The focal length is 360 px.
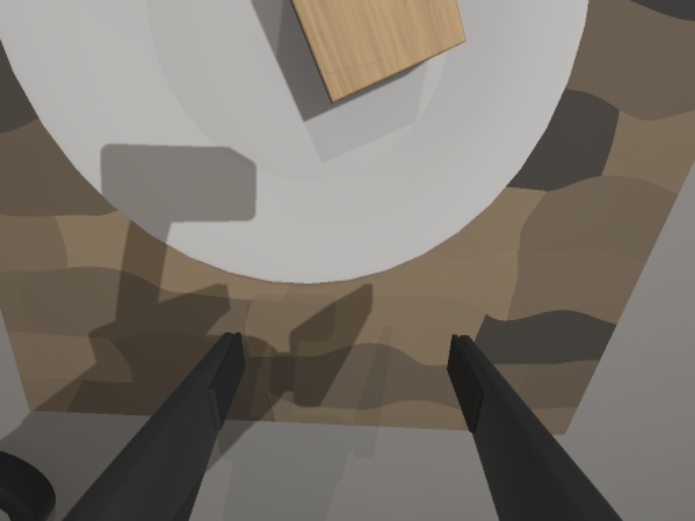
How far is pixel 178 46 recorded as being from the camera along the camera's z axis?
156 mm

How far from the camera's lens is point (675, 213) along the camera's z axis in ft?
0.673

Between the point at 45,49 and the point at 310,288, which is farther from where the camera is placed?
the point at 310,288

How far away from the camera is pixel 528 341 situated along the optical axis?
9.13 inches

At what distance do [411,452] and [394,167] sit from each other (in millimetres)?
211

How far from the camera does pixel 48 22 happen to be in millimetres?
139

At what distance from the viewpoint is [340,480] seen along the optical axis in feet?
0.908

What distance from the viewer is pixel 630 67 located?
0.172 metres

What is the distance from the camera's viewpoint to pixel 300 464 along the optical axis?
268 mm

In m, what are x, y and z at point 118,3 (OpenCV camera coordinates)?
(-0.093, -0.104, 0.146)

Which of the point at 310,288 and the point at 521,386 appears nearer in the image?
the point at 310,288

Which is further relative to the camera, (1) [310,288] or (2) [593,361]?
(2) [593,361]

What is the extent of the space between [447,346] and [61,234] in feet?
0.747

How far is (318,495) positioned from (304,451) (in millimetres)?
50

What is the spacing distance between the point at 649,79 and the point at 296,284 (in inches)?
8.08

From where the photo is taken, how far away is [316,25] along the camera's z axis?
115mm

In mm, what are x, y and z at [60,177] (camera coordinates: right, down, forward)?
(-141, -41, 178)
